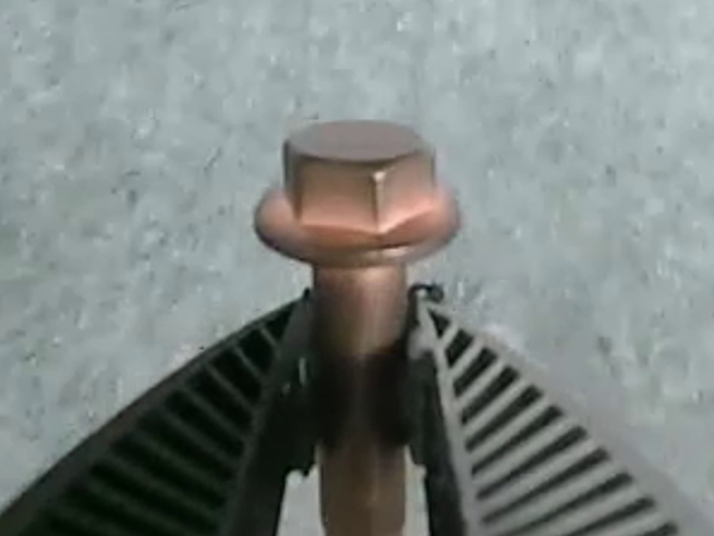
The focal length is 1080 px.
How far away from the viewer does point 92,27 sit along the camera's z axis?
33.2cm

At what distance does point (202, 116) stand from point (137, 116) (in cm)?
1.9

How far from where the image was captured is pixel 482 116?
0.34 m

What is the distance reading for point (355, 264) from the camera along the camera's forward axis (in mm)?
119

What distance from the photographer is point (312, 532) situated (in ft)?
0.92

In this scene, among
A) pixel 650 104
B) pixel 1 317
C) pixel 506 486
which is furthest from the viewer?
pixel 650 104

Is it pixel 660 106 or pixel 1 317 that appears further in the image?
pixel 660 106

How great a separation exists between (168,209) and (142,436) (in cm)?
21.0

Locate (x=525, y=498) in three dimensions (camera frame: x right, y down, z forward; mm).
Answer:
(15, 20, 95)

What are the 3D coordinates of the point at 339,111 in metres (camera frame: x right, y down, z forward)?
(-0.006, -0.048, 0.331)

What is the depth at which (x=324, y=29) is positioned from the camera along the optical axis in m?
0.34

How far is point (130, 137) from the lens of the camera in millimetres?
318

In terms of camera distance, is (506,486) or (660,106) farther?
(660,106)

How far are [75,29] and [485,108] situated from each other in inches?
5.11

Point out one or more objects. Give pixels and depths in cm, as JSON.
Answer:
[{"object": "copper bolt", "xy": [360, 209], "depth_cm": 11.7}]

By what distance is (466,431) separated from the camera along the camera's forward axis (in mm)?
105

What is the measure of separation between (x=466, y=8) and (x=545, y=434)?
0.892 ft

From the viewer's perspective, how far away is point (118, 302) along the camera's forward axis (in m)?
0.30
